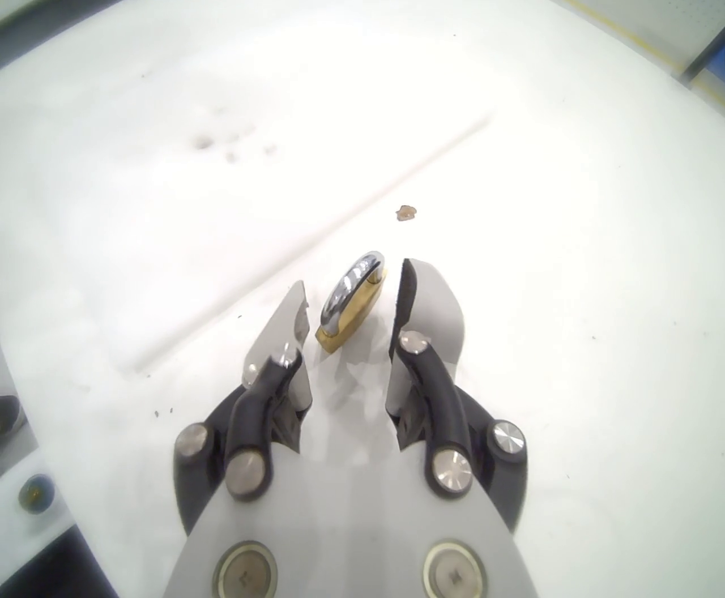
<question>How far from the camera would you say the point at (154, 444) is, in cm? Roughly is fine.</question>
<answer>~13 centimetres.</answer>
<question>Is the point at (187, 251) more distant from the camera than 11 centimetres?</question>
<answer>Yes.</answer>
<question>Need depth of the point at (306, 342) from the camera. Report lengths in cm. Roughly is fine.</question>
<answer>~15 centimetres.</answer>
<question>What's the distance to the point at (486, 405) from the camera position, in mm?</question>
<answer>~142 millimetres.</answer>
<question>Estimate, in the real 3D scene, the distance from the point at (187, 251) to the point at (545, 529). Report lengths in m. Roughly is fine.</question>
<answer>~0.25 metres.</answer>
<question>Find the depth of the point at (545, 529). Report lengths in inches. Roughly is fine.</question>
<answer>~5 inches.</answer>
